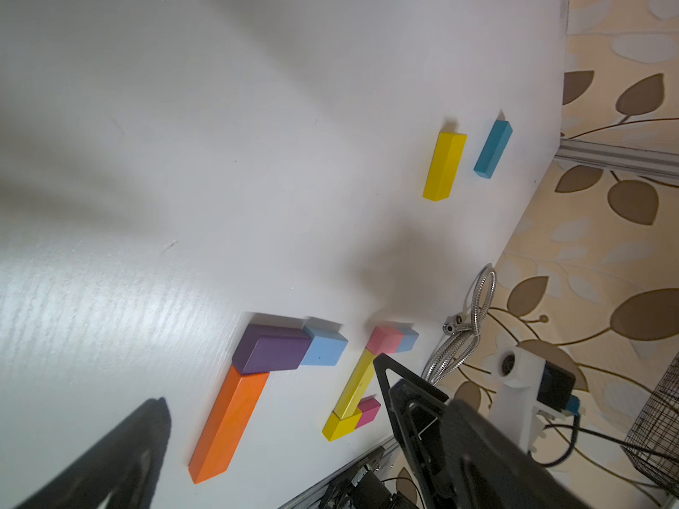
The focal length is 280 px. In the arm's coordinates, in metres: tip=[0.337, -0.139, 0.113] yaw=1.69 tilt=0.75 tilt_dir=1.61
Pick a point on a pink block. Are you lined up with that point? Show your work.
Pink block: at (384, 339)
Spot straight below the gripper: (186, 283)
Error right in the picture ≈ 0.199 m
Error up in the picture ≈ -0.164 m
Picture right, in the arm's axes = (cos(yaw), sin(yaw)) = (cos(1.69), sin(1.69)) = (-0.119, 0.993)
Picture up, in the arm's axes = (-sin(yaw), cos(yaw)) = (-0.993, -0.119)
Move = error right × picture right + error up × picture up = 0.199 × (-0.119, 0.993) + (-0.164) × (-0.993, -0.119) = (0.139, 0.217) m
Target = tip + move = (0.337, -0.139) + (0.139, 0.217) = (0.476, 0.078) m
Distance to move = √(0.139² + 0.217²) = 0.258 m
Lined up (within 0.02 m)? 0.258 ≥ 0.02, so no
